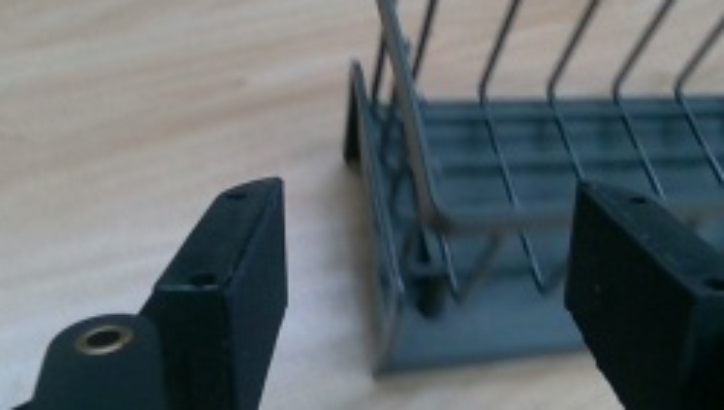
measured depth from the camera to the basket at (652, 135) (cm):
25.6
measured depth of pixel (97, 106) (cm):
26.6
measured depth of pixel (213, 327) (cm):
7.4
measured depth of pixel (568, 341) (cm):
22.5
